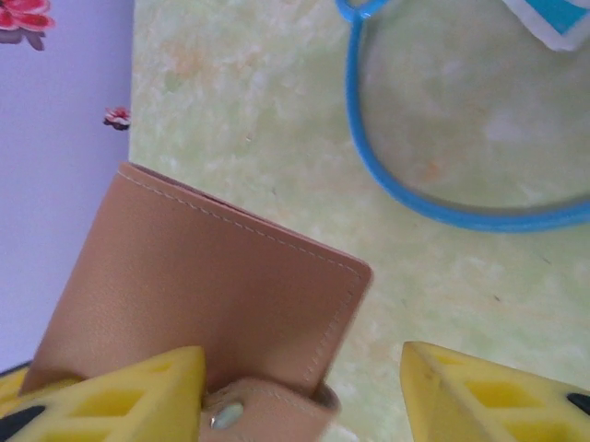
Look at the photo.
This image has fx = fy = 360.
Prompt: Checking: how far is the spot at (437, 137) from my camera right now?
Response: About 20.8 centimetres

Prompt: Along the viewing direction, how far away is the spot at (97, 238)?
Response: About 8.8 centimetres

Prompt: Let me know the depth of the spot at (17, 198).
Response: About 47.5 centimetres

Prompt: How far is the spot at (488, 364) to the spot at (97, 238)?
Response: About 9.5 centimetres

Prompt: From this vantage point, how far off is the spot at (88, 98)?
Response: About 52.9 centimetres

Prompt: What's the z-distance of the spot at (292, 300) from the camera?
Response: About 8.9 centimetres

